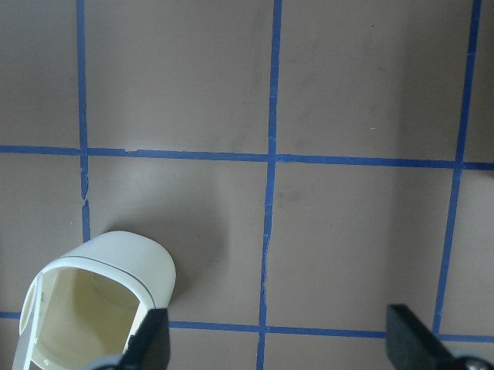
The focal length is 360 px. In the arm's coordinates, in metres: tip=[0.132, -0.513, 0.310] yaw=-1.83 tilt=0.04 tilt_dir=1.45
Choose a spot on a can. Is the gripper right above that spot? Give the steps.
Can: at (126, 266)
Where the gripper would land: (268, 206)
Error right in the image: about -0.148 m
Error up in the image: about -0.044 m
Image right, in the arm's axes = (cos(yaw), sin(yaw)) = (cos(-1.83), sin(-1.83)) = (-0.256, -0.967)
Image up, in the arm's axes = (-sin(yaw), cos(yaw)) = (0.967, -0.256)
Move = error right * image right + error up * image up = -0.148 * (-0.256, -0.967) + (-0.044) * (0.967, -0.256) = (-0.005, 0.154) m
New position = tip + move = (0.132, -0.513) + (-0.005, 0.154) = (0.127, -0.359) m
Distance to move = sqrt((-0.005)^2 + 0.154^2) = 0.154 m
Lined up (within 0.02 m)? 0.154 >= 0.02, so no
